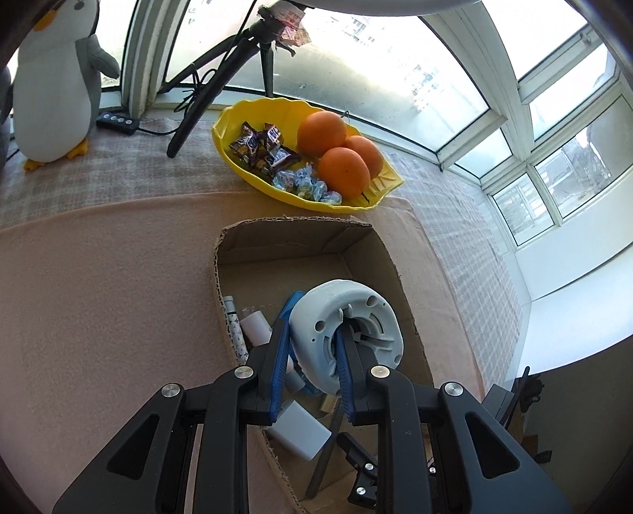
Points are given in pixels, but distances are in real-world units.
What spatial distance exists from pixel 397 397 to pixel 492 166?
150.2 cm

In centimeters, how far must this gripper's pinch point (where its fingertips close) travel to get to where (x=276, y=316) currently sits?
9.2

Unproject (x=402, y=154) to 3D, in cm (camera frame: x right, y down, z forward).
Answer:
(24.8, -29.6, 58.7)

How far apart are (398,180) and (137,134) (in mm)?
393

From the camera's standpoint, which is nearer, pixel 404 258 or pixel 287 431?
pixel 287 431

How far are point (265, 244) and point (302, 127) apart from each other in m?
0.20

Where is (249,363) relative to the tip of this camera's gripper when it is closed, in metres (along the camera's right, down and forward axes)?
(-0.023, 0.003, -0.047)

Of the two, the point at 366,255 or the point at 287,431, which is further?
the point at 366,255

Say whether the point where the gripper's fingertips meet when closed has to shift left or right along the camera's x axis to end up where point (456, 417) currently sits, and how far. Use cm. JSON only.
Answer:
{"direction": "right", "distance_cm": 4.3}

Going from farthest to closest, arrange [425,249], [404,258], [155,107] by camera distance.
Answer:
1. [425,249]
2. [404,258]
3. [155,107]

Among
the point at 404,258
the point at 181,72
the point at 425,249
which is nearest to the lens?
the point at 181,72

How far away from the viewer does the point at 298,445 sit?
14.8 centimetres

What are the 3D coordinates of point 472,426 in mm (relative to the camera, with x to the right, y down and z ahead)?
(50, 50, 50)

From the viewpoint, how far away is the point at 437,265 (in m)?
0.42

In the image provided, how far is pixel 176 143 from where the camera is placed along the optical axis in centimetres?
22.4

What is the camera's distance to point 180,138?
0.22m

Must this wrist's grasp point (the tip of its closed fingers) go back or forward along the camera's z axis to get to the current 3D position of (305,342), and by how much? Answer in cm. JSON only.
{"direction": "back", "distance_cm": 2.9}

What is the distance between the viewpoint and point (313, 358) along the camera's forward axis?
0.10 m

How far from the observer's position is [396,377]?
73 mm

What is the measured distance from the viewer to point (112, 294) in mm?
151

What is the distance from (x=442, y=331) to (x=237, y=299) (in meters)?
0.32

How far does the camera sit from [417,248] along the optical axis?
0.40 meters

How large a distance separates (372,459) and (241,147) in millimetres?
334

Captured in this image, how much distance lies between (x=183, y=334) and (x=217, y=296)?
0.07m

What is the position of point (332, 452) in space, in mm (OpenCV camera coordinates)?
(20, 181, 180)

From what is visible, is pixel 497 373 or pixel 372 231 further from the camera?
pixel 497 373

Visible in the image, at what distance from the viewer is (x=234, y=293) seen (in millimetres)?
203
